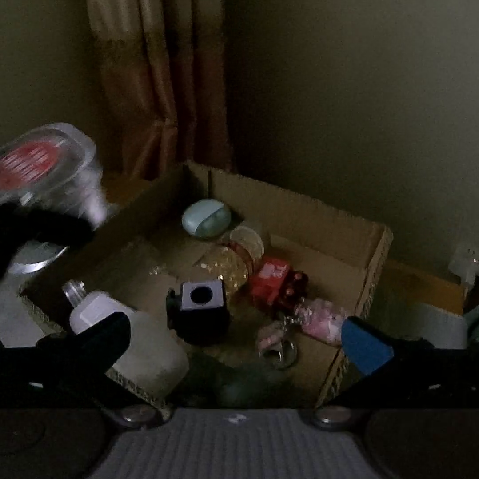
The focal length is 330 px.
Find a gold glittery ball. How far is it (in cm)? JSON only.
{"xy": [226, 267], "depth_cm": 29.4}
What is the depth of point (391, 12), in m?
0.496
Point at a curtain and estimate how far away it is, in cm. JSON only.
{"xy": [155, 56], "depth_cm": 48.2}
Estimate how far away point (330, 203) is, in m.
0.864
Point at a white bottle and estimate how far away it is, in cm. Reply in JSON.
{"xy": [142, 345], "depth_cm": 19.4}
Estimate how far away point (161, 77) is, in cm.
51.0
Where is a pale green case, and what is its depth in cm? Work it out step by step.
Pixel: (206, 218)
Endpoints: (187, 233), (226, 205)
Size in the image = sqrt((226 - 187)^2 + (233 - 205)^2) = 48 px
Real size: about 5.6 cm
Depth = focal length * real size / size in the image = 330 * 5.6 / 48 = 38.5 cm
